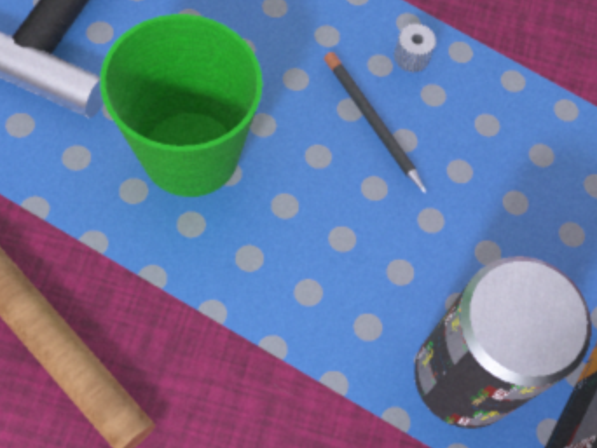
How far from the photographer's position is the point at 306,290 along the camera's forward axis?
52.2 centimetres

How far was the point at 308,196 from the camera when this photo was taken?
549 mm

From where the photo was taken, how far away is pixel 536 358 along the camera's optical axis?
387 mm

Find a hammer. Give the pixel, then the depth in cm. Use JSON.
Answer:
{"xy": [60, 2], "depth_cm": 56.5}

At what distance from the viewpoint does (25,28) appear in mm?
555

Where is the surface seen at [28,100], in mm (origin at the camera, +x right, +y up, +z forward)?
(-174, 79, 563)

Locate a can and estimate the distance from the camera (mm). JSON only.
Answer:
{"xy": [503, 342], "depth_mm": 389}

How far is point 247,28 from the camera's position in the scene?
0.60 m

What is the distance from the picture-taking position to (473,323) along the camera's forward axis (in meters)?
0.39

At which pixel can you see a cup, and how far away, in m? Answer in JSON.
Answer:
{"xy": [182, 100], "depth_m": 0.551}

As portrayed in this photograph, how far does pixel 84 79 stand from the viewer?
54.1 cm

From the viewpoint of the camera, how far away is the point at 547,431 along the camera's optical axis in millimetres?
496
